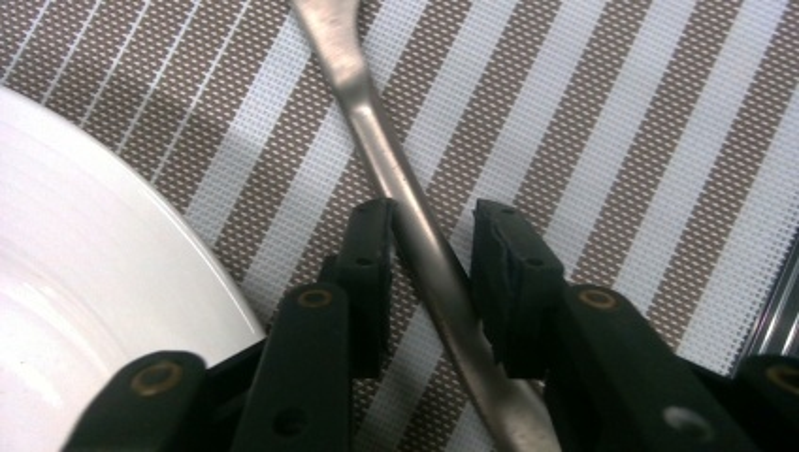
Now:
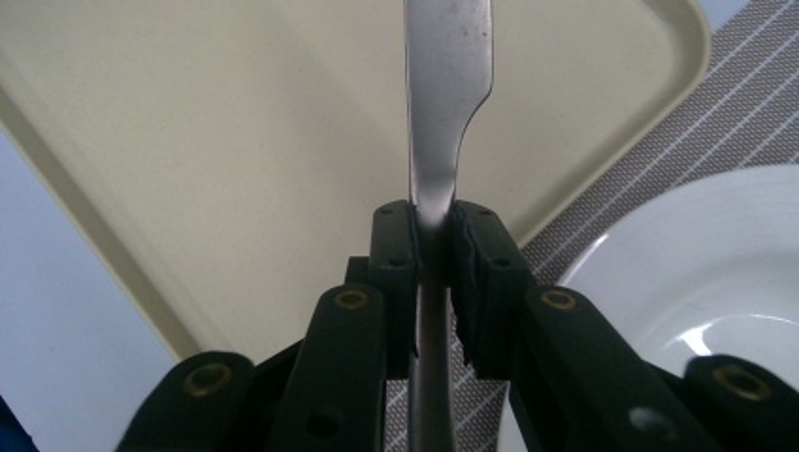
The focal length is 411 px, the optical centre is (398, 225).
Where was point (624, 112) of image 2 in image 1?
out of view
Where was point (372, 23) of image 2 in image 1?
out of view
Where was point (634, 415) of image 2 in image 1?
on the gripper
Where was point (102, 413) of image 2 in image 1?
out of view
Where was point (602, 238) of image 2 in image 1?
out of view
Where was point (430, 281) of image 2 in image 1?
moved
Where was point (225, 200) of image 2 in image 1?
out of view
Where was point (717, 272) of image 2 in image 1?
out of view
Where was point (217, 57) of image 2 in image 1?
out of view
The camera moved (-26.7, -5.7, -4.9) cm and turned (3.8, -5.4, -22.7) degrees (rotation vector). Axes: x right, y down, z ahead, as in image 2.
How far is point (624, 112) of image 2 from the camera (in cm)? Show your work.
Match in image 1: out of view, so can't triangulate
Depth ≈ 18.0 cm
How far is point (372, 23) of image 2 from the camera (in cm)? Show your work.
Match in image 1: out of view, so can't triangulate
Depth ≈ 19.4 cm
